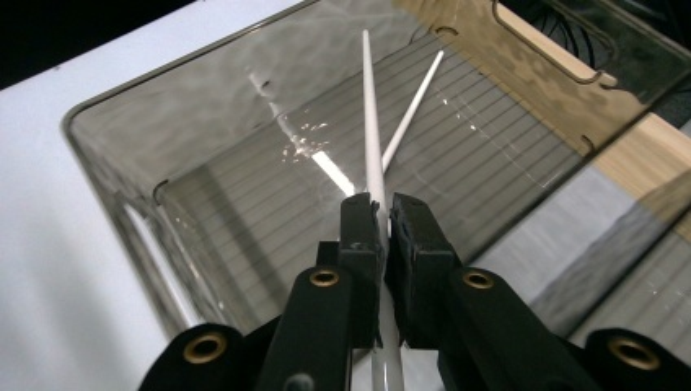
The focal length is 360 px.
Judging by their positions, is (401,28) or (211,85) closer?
(211,85)

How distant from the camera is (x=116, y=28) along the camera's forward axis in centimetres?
29.3

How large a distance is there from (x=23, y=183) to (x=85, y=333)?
11.5 centimetres

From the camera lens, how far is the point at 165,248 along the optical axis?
0.207 m

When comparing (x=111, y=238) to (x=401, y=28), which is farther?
(x=401, y=28)

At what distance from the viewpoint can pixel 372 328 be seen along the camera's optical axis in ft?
0.247

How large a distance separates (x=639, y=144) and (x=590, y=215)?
49 mm

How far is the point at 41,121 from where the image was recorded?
25.1 centimetres

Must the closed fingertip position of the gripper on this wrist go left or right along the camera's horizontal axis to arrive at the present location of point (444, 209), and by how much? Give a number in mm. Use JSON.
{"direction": "right", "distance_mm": 52}

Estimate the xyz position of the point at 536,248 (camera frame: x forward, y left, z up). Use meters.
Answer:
(0.207, -0.113, -0.031)

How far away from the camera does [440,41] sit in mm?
278

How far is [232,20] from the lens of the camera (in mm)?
290

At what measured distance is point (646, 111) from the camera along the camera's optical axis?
0.194m

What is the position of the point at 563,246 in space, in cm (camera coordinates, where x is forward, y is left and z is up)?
(20.7, -12.8, -3.0)

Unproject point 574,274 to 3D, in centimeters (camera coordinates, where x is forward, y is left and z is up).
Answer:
(20.1, -13.1, -4.5)

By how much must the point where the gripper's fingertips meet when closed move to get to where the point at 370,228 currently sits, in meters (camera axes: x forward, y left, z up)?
(-0.027, 0.003, -0.001)

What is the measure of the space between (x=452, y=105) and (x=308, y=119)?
0.102 metres

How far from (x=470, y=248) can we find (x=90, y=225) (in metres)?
0.232

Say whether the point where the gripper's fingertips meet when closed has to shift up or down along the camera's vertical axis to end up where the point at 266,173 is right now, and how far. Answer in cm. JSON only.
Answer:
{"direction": "up", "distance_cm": 2.1}

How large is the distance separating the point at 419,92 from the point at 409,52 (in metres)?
0.039

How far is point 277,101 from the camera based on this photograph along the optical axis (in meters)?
0.235

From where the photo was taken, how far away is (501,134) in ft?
0.792

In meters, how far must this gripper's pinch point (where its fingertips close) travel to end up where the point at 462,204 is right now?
0.125

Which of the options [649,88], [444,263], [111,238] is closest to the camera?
[444,263]

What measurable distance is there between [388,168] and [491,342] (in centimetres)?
18.3

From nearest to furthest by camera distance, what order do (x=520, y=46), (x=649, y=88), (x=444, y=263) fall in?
(x=444, y=263) → (x=649, y=88) → (x=520, y=46)

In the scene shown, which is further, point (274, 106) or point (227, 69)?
point (274, 106)
